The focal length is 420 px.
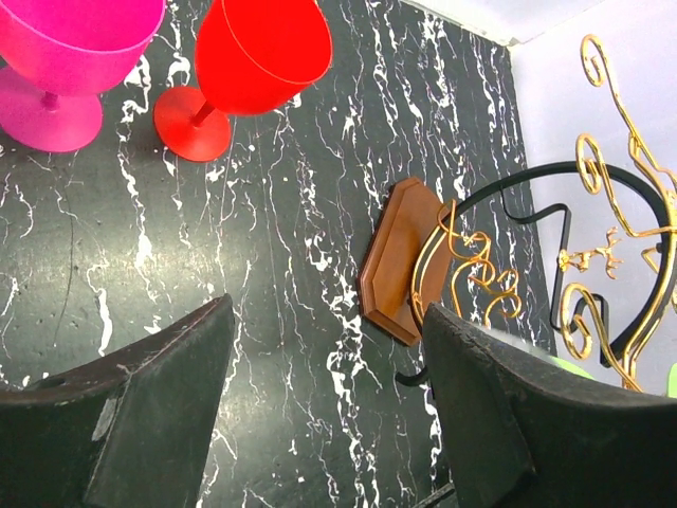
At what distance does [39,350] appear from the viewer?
0.997 ft

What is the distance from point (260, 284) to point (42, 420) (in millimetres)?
372

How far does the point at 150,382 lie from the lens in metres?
0.082

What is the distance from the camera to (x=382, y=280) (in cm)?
50.4

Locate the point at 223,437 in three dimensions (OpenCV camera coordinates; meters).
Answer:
(-0.099, 0.166, 0.379)

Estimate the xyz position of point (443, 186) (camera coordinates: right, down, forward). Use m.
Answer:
(0.171, -0.106, 0.631)

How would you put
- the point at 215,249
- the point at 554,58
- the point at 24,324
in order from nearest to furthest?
the point at 24,324 < the point at 215,249 < the point at 554,58

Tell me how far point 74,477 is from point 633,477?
76mm

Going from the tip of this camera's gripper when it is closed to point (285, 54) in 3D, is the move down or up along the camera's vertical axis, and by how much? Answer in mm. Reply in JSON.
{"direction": "up", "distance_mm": 174}

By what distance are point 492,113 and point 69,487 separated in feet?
2.670

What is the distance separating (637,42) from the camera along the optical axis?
27.12 inches

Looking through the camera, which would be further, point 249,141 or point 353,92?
point 353,92

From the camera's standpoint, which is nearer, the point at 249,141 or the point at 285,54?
the point at 285,54

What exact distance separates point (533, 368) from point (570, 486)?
0.090 feet

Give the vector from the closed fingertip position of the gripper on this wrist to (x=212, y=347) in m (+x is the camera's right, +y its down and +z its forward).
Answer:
(-0.033, 0.008, -0.027)

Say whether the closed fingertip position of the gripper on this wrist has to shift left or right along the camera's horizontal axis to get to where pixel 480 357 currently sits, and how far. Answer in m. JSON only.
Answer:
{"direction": "right", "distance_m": 0.035}

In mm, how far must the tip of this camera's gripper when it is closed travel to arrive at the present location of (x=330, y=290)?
326

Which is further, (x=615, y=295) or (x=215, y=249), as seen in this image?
(x=615, y=295)

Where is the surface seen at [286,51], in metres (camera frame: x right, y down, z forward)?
(-0.034, -0.157, 0.315)

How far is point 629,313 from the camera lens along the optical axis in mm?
713

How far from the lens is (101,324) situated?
0.330 meters

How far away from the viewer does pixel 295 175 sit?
18.30 inches

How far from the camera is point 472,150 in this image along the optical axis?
69.1cm

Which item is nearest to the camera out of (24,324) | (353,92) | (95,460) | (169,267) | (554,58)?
(95,460)

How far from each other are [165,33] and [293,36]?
164 millimetres

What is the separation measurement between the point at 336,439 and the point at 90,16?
0.433m

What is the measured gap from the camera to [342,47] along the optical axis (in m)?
0.536
